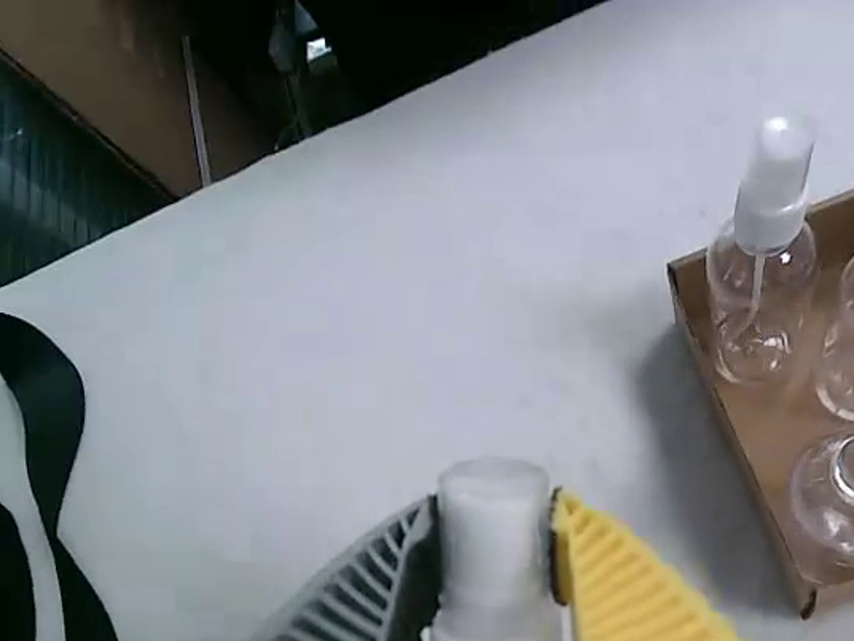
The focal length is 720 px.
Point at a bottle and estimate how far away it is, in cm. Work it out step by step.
Location: (762, 255)
Edges: (708, 250), (814, 250)
Size in pixels = 814 - 708 = 106 px
Actual size ≈ 3.8 cm
Depth = focal length * actual size / size in pixels = 720 * 3.8 / 106 = 25.8 cm
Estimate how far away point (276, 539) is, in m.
0.376
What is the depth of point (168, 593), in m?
0.378
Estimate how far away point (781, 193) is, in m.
0.227
